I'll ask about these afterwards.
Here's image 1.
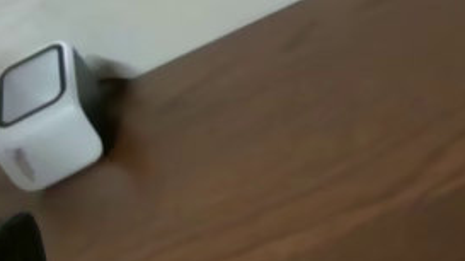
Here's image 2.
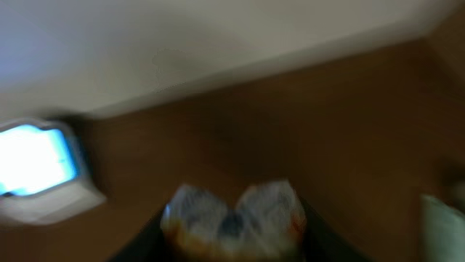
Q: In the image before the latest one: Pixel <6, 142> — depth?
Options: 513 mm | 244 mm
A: 513 mm
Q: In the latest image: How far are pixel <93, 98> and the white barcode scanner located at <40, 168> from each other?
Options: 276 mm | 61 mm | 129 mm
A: 129 mm
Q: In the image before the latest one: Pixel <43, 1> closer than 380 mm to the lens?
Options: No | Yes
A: No
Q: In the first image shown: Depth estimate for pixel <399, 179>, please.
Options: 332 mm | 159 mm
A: 332 mm
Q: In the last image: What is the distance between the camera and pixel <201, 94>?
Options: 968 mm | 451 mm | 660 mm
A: 451 mm
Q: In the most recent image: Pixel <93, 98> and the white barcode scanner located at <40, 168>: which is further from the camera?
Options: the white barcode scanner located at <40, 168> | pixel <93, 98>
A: pixel <93, 98>
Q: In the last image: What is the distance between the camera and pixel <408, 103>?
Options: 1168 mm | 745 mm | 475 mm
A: 475 mm
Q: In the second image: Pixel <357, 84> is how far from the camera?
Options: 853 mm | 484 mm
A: 484 mm
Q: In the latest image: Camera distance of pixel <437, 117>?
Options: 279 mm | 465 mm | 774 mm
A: 465 mm
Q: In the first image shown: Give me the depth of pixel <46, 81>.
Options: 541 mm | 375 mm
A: 541 mm
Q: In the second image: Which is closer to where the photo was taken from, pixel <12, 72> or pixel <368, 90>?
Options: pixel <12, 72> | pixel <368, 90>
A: pixel <12, 72>
